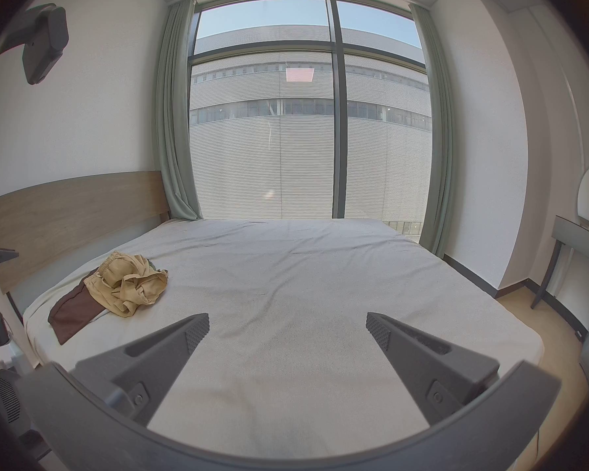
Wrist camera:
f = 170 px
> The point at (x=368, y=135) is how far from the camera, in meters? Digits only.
1.300
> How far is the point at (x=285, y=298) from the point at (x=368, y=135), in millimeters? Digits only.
1504
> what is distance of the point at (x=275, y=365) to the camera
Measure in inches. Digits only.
12.0
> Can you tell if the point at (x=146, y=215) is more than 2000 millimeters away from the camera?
Nope.
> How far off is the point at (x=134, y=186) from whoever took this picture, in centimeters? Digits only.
95.6
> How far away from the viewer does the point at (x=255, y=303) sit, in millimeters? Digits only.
489
